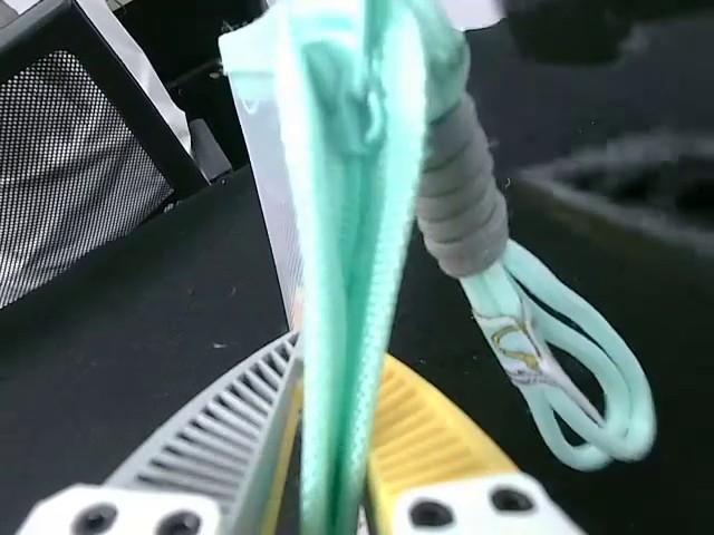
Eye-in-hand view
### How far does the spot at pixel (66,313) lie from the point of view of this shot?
About 35 centimetres.

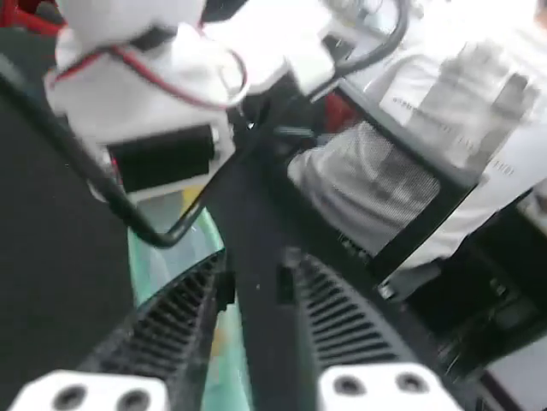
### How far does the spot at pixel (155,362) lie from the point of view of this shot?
About 8 centimetres.

